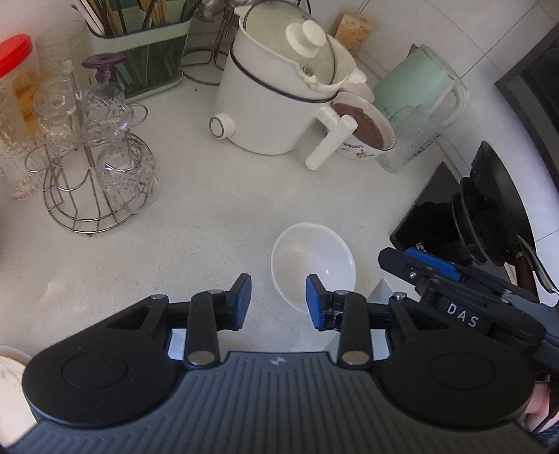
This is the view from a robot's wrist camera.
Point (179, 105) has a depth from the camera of 0.389 metres.
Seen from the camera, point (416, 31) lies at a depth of 0.579 metres.
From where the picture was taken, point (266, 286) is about 0.323 metres away.
